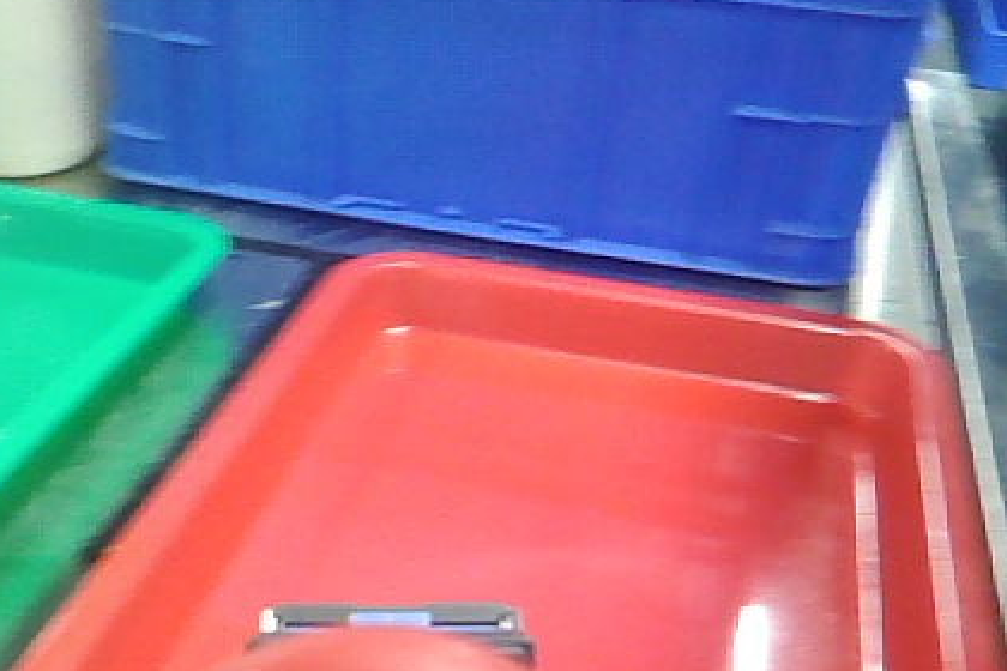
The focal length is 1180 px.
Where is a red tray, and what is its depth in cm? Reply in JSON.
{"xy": [718, 497], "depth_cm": 45.2}
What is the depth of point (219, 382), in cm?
51.2
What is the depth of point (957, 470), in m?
0.42
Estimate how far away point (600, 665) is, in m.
0.38
